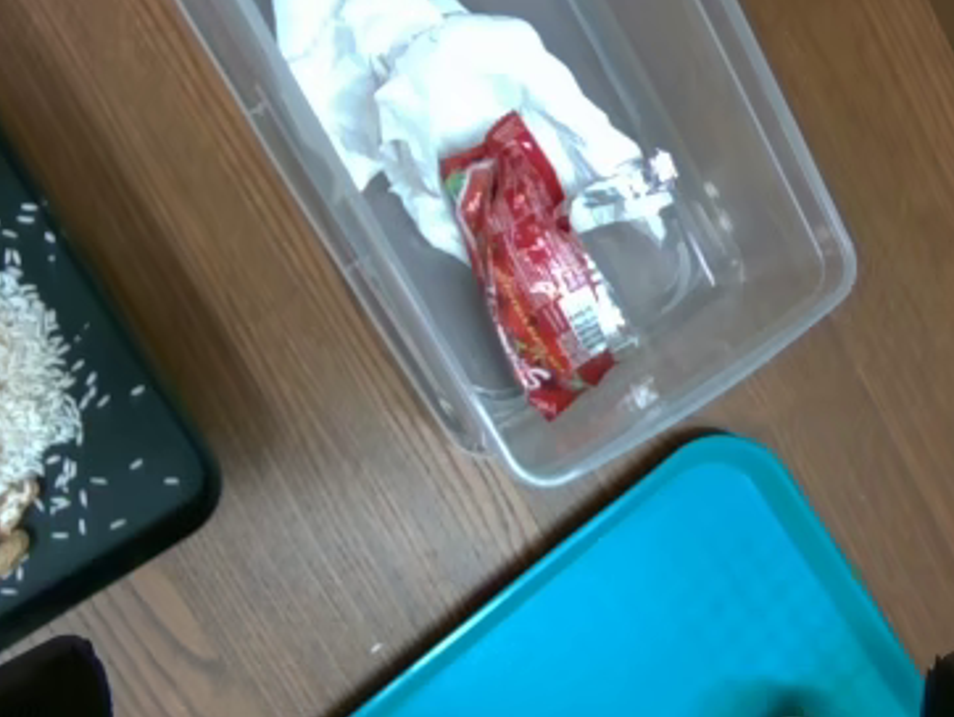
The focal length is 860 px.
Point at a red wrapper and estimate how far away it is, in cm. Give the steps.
Pixel: (557, 317)
Endpoints: (476, 148), (588, 386)
Span in the image = sqrt((588 - 476)**2 + (386 - 148)**2) = 263 px
True span ~ 12.3 cm
Depth = focal length * true span / span in the image = 860 * 12.3 / 263 = 40.2 cm
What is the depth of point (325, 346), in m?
0.41
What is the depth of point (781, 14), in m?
0.49
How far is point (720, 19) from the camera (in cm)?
36.9
